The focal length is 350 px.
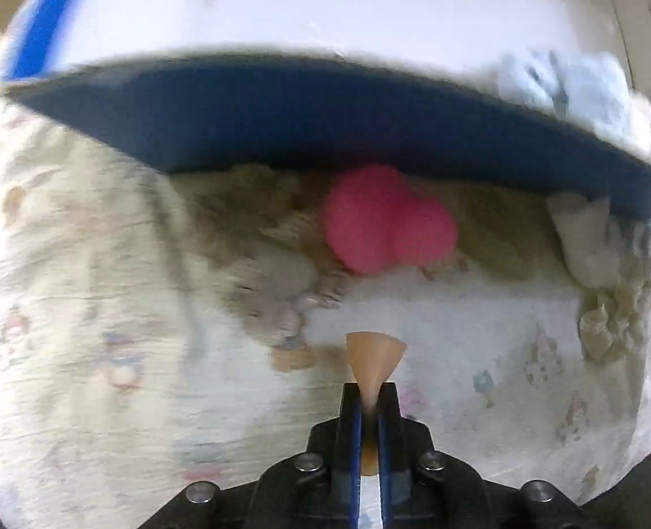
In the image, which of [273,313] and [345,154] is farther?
[273,313]

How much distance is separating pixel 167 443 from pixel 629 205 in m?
0.26

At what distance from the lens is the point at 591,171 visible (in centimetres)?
8.6

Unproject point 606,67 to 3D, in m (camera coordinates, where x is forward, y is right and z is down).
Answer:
(0.121, 0.145, -0.114)

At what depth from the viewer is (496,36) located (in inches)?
6.66

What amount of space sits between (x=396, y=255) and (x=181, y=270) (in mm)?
91

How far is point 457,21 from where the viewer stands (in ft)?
0.55

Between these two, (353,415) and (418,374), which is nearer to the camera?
(353,415)

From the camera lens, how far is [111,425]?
0.13 metres

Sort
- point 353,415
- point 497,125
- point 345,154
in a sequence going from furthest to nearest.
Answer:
point 345,154 > point 353,415 > point 497,125

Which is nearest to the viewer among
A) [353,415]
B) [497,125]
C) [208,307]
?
[497,125]

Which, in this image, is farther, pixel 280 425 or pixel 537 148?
pixel 280 425

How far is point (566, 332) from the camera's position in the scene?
16.2cm

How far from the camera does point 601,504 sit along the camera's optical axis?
14.3 cm

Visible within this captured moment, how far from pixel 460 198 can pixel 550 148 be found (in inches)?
3.59

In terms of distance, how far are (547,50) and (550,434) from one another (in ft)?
0.75

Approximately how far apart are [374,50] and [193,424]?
0.665 feet

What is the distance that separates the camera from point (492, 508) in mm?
55

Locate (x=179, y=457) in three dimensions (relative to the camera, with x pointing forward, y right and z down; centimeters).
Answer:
(12.6, -6.6, 8.0)

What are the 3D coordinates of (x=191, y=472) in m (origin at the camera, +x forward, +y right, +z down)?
(0.124, -0.061, 0.087)

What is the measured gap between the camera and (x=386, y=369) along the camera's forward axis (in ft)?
0.39

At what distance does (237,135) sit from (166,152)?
0.118 feet

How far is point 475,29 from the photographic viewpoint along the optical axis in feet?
0.55
